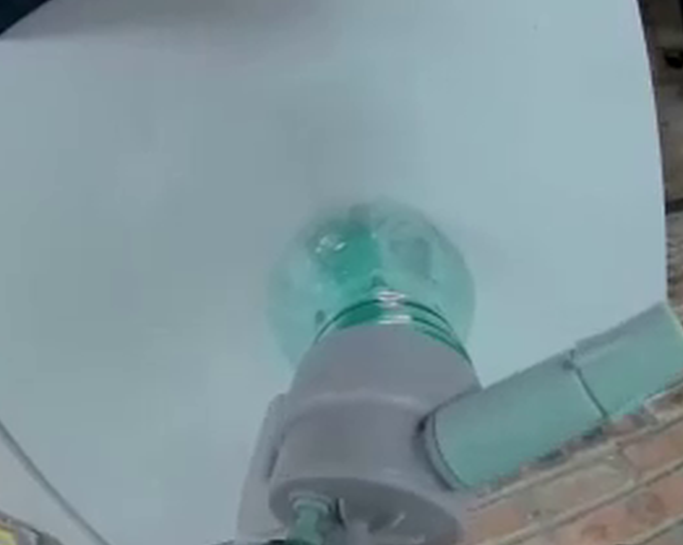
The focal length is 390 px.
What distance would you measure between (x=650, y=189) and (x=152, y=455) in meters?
0.614

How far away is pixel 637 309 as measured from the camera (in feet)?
1.208

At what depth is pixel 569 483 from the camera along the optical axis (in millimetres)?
323

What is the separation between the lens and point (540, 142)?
1.093ft

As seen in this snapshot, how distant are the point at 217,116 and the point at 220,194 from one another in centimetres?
6.3

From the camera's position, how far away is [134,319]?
0.371m

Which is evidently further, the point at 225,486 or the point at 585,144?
the point at 225,486

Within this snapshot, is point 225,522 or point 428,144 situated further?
point 225,522

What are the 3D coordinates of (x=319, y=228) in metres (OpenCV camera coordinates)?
(-0.019, -0.038, 0.353)

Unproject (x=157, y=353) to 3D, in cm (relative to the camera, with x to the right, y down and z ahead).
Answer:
(-18.1, 7.2, 38.0)

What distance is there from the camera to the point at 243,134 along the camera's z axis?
0.334 meters

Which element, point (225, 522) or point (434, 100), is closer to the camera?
point (434, 100)

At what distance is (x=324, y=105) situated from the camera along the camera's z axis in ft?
1.082

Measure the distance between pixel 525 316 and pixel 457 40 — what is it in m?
0.269

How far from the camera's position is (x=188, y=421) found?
0.399m

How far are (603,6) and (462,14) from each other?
0.141m

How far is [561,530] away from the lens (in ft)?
0.910
